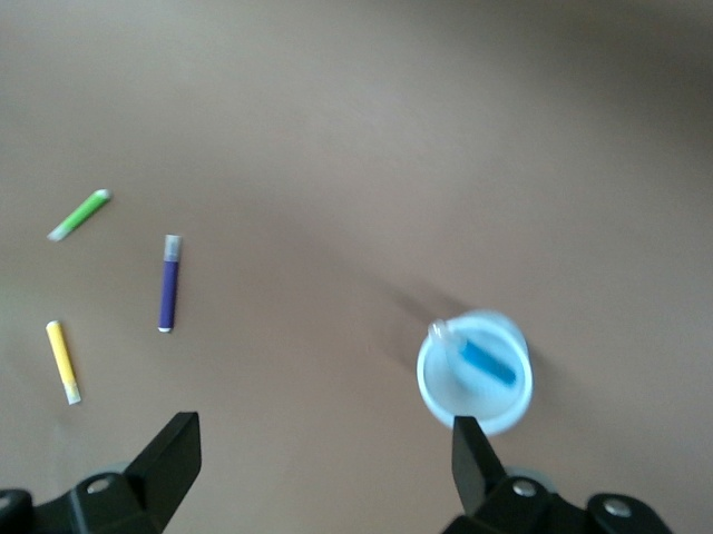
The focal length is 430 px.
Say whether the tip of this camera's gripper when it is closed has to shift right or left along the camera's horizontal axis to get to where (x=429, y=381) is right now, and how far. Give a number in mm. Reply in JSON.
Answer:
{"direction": "right", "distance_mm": 71}

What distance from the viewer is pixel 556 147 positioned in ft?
1.314

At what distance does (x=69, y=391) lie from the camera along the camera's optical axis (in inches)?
25.90

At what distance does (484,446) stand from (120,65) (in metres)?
0.710

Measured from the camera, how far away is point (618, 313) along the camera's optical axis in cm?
38.4

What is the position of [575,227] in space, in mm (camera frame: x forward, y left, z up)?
(396, -200, 38)

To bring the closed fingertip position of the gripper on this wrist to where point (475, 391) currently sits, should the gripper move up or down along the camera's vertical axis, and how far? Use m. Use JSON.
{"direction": "down", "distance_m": 0.061}

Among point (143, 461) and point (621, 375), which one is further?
point (621, 375)

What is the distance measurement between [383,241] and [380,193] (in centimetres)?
5.3

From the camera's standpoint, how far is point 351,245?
0.482m

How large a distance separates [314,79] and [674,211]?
1.268 ft

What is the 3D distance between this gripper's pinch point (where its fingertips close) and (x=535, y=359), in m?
0.308

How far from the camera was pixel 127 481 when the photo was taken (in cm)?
11.2

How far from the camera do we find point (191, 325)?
0.574 m

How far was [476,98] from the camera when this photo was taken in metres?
0.428

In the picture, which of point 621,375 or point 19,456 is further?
point 19,456

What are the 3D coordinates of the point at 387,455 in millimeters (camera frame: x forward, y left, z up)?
(472, -31, -206)

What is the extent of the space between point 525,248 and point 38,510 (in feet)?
1.304

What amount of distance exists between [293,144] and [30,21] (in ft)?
1.791

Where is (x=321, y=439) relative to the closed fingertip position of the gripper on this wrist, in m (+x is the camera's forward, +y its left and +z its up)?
(0.339, 0.033, -0.141)

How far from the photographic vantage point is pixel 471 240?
43.2cm

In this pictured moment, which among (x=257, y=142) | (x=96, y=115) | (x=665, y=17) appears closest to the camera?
(x=665, y=17)

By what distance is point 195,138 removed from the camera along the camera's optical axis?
0.565 m

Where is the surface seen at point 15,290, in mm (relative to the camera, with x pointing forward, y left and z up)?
(721, 581, -37)

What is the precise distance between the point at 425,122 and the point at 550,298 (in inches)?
8.54

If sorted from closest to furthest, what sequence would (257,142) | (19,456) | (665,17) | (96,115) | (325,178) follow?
(665,17) → (325,178) → (257,142) → (96,115) → (19,456)

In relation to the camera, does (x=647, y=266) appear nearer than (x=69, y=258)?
Yes
